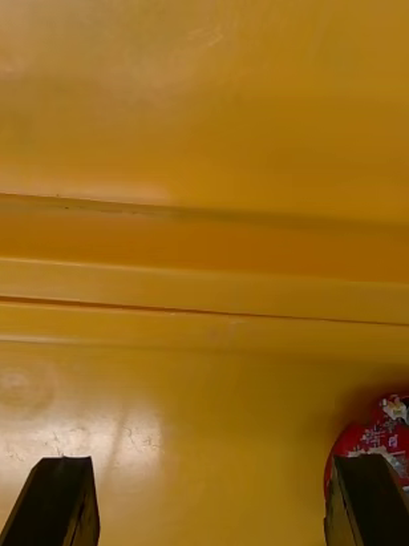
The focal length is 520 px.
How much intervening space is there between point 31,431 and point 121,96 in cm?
17.2

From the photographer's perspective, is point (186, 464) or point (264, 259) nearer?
point (264, 259)

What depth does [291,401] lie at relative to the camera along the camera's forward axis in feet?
0.88

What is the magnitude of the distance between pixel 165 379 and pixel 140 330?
85 mm

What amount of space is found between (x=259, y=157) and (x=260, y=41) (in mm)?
48

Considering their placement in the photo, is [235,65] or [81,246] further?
[235,65]

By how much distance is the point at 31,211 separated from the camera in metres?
0.22

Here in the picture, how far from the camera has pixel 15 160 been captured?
225 millimetres

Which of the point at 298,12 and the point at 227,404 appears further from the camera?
the point at 227,404

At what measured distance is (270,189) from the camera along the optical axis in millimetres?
230

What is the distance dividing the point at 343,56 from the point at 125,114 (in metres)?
0.10

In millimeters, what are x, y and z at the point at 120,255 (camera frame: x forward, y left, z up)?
(184, 29, 6)

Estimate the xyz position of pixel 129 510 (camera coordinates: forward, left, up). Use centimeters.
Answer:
(29.0, 4.0, -12.6)

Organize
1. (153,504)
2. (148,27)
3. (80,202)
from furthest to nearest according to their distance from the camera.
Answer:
(153,504)
(80,202)
(148,27)

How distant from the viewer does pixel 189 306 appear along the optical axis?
18.1 centimetres

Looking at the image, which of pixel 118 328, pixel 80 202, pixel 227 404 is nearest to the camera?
pixel 118 328

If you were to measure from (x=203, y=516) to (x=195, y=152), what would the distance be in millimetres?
195

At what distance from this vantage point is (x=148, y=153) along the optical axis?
0.735ft

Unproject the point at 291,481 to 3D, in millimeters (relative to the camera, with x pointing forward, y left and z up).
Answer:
(284, -46, -109)

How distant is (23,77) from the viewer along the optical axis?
0.21 m

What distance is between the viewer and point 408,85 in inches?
8.40

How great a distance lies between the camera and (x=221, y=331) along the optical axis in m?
0.18

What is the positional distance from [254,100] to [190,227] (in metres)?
0.06
